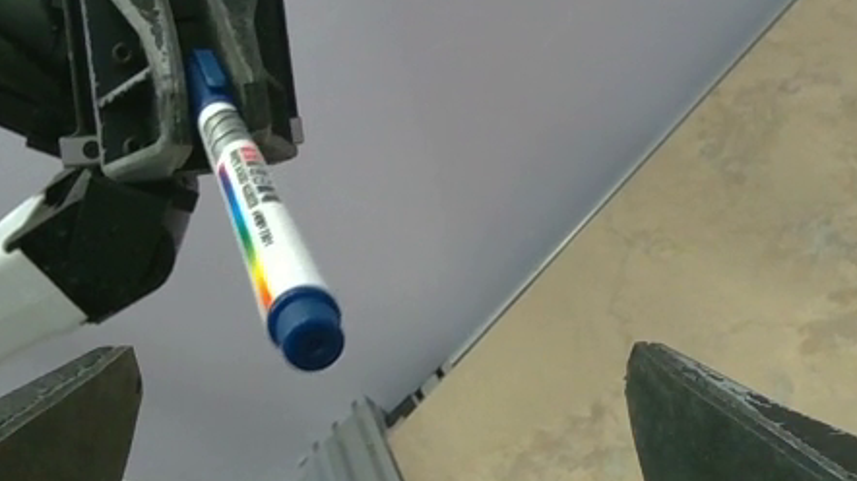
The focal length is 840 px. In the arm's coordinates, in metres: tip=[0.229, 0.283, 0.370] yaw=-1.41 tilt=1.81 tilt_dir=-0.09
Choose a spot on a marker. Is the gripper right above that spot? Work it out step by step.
Marker: at (301, 313)
Where the gripper would land: below the picture
Error right in the picture ≈ 0.013 m
Error up in the picture ≈ -0.026 m (measured parallel to the ground, though from here the point appears above the landing spot)
Picture right, in the arm's axes = (cos(yaw), sin(yaw)) = (cos(-1.41), sin(-1.41)) = (0.160, -0.987)
Picture up, in the arm's axes = (-sin(yaw), cos(yaw)) = (0.987, 0.160)
Move = error right × picture right + error up × picture up = 0.013 × (0.160, -0.987) + (-0.026) × (0.987, 0.160) = (-0.024, -0.017) m
New position = tip + move = (0.229, 0.283) + (-0.024, -0.017) = (0.205, 0.266) m
Distance to move = √((-0.024)² + (-0.017)²) = 0.029 m
Lined up (within 0.02 m)? 0.029 ≥ 0.02, so no
